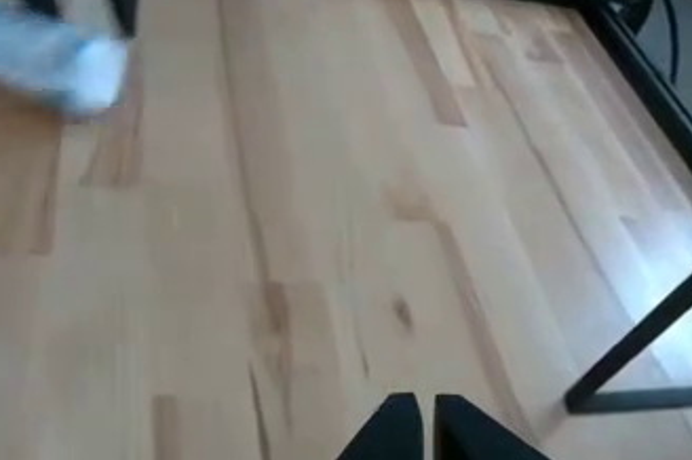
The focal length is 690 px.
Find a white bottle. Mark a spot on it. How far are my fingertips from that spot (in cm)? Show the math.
Where the fingertips would meet: pixel (442, 437), depth ≈ 10.9 cm
White bottle: pixel (22, 47), depth ≈ 35.2 cm
Forward = object depth − fingertip depth = 35.2 − 10.9 = 24.3 cm
Right of the fingertips ≈ -19.3 cm
Down from the fingertips ≈ -15.9 cm
Distance = √(forward² + right² + down²) = √(24.3² + (-19.3)² + (-15.9)²) = 34.9 cm
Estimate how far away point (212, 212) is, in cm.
37.2
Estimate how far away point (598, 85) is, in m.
0.58
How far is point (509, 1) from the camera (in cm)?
63.3
